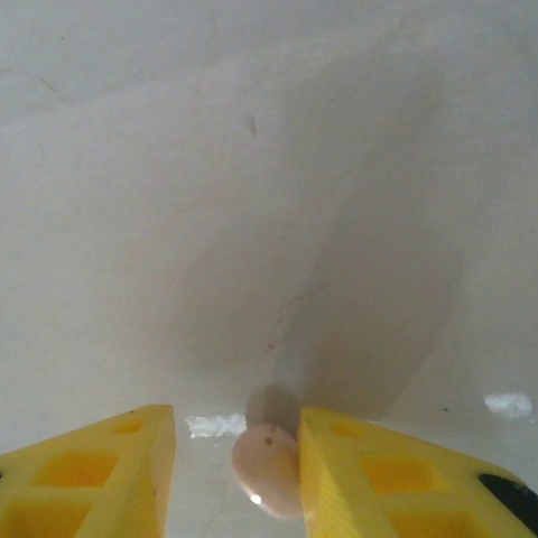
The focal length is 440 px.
Measure how far the loose earbud at (268, 469) is from the gripper's fingertips. Answer: That's about 0.4 inches.
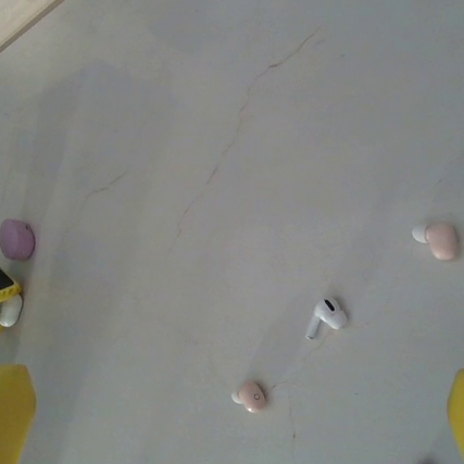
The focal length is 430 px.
Measure how far the white stemmed bud at (326, 316) is from the gripper's fingertips. Answer: That's about 7.6 inches.
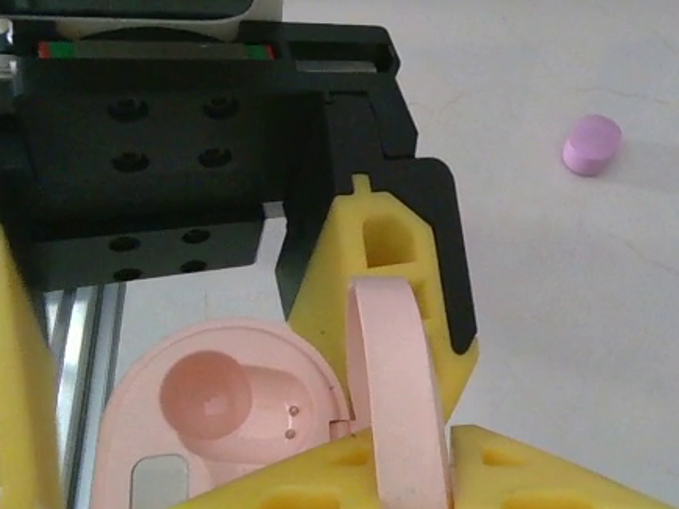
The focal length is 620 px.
Measure how far the case lid at (397, 377) is from the gripper's fingertips. Answer: That's about 0.9 inches.
